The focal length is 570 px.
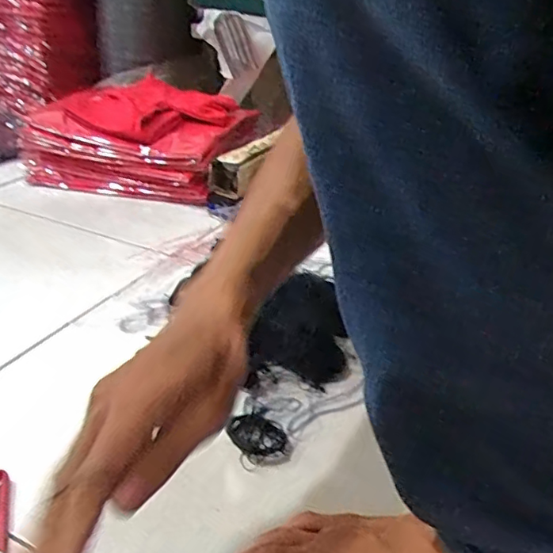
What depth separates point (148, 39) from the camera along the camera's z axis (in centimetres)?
111.5

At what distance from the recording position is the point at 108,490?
28.0cm

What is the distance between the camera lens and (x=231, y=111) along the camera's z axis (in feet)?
3.280

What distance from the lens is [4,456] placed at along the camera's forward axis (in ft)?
1.891

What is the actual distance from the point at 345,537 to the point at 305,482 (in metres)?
0.084

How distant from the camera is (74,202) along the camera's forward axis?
3.040ft

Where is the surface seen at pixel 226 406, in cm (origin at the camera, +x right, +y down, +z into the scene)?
(-2.8, 7.2, 31.5)

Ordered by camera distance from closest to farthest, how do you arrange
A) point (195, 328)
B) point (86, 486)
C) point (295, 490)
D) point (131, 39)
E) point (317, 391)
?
point (86, 486) < point (195, 328) < point (295, 490) < point (317, 391) < point (131, 39)

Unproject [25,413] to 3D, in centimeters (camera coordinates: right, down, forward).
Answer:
(-25.5, 13.9, 58.0)

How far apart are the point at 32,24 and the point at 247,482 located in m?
1.057

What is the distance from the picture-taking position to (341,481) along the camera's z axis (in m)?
0.452

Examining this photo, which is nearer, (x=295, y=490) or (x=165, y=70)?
(x=295, y=490)

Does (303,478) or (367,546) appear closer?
(367,546)

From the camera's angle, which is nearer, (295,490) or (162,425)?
(162,425)

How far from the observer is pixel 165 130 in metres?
0.898

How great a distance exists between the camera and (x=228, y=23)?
1.042 meters

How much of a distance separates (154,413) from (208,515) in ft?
0.517

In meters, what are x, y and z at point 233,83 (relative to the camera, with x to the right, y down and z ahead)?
(-0.078, -0.350, 1.036)

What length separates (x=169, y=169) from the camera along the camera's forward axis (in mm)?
896

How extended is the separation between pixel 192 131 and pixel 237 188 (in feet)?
0.446

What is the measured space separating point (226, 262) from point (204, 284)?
2.2 cm

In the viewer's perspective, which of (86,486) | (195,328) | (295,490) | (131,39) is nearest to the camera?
(86,486)

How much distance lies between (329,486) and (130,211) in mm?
597
